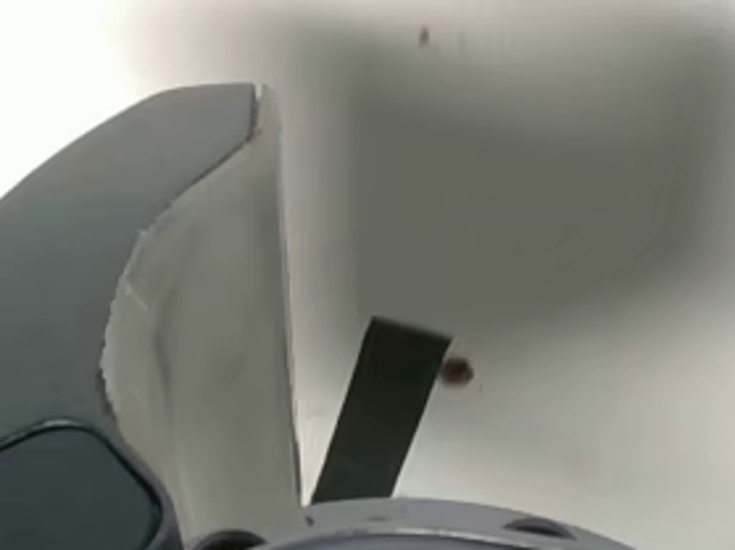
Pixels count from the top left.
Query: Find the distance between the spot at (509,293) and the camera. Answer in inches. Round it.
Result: 10 in
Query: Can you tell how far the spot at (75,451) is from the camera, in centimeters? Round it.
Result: 7 cm
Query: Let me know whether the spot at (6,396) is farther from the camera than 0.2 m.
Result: no
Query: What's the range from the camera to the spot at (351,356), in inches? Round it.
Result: 10 in
